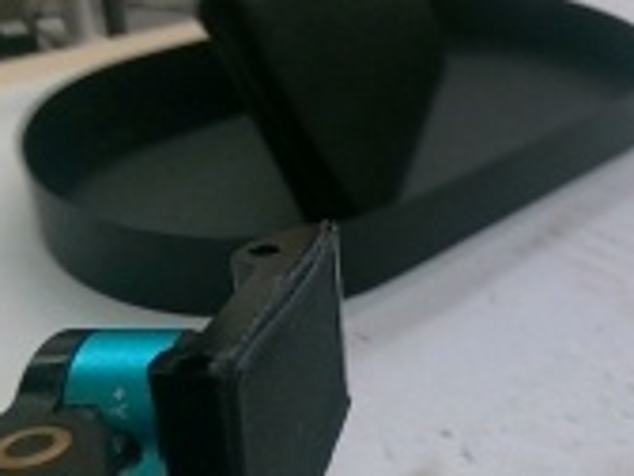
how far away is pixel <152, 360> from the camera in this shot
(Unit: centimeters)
~7.8 cm
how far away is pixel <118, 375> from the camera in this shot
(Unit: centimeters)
~8.4 cm
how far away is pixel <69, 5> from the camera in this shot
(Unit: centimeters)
~198.5 cm
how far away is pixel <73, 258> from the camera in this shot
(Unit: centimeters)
~27.8 cm
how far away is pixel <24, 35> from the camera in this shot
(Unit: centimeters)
~210.2 cm
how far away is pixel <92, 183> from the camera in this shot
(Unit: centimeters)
~33.8 cm
